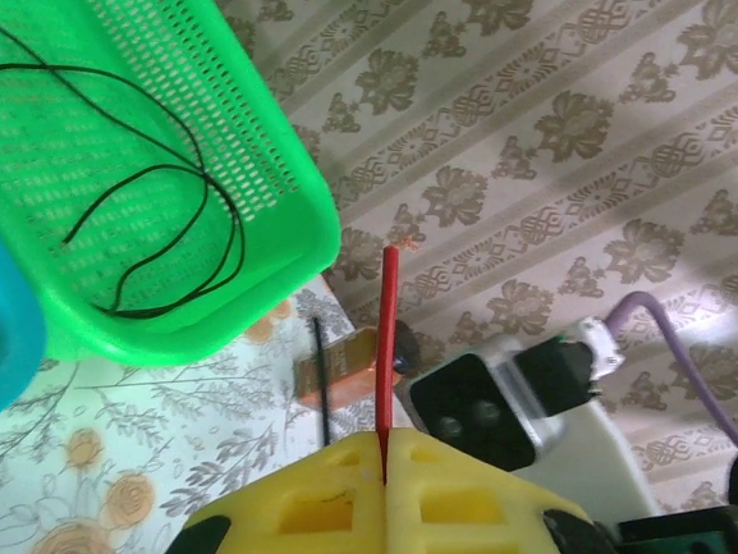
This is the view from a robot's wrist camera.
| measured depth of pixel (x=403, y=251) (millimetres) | 572 |
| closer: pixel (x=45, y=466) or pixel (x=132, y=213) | pixel (x=45, y=466) |
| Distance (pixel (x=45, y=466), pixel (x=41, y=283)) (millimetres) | 119 |
